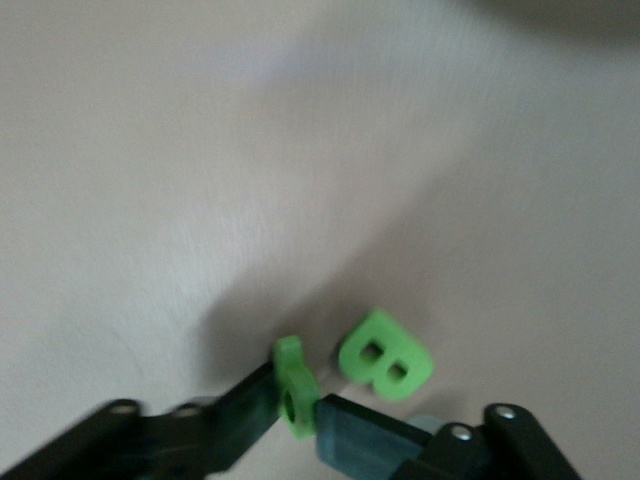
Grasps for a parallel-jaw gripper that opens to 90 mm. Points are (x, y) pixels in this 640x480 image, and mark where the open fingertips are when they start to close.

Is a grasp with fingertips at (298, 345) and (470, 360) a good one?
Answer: No

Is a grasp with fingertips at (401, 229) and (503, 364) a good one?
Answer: No

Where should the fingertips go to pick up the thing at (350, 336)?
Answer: [[342, 399], [426, 309]]

